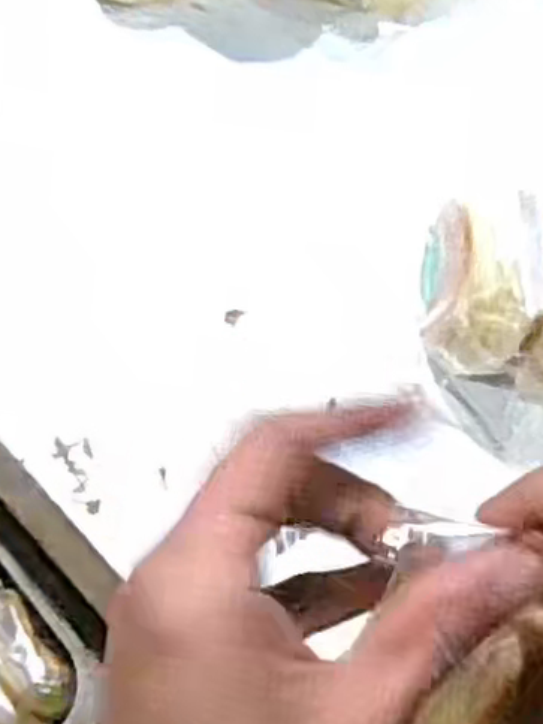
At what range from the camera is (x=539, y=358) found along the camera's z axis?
1.409 ft

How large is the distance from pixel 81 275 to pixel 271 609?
361 millimetres

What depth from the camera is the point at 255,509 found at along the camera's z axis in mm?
217

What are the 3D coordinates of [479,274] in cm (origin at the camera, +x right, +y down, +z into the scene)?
(8.7, -3.7, 41.9)

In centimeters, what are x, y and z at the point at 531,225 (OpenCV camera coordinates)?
(11.0, -5.8, 41.9)

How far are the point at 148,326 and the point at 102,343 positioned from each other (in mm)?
26

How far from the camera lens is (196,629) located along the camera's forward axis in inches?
8.01

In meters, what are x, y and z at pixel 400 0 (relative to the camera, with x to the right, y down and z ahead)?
(0.071, -0.198, 0.543)

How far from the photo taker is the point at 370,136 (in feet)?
1.870

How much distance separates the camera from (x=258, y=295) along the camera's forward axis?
0.539m

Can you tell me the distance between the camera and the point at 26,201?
57.4 cm

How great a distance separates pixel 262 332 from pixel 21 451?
0.136 meters

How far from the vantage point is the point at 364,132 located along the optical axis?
1.874 feet

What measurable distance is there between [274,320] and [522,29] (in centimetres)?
21.5

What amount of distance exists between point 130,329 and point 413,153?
0.188 metres

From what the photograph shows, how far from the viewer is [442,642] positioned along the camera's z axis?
0.217 m

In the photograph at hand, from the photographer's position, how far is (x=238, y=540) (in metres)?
0.214
